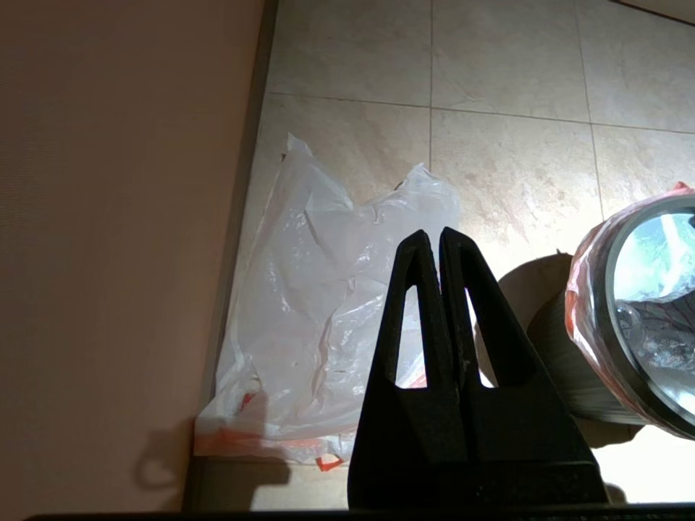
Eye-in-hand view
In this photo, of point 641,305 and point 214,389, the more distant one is point 214,389.
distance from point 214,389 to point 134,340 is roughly 21.5cm
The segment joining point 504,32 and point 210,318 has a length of 79.0cm.
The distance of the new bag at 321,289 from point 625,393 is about 32.7cm.
